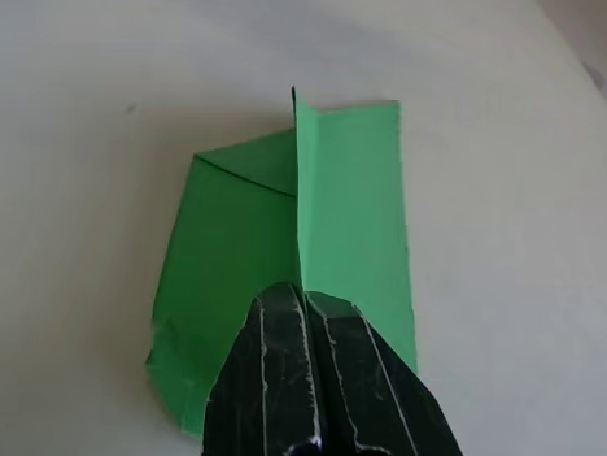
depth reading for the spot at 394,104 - 20.7 centimetres.
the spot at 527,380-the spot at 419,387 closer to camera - The spot at 419,387.
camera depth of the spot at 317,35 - 20.9 centimetres.
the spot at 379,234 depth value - 15.8 centimetres.
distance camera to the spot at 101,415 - 9.3 centimetres.
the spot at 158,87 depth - 15.0 centimetres.
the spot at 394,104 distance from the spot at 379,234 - 7.2 centimetres.
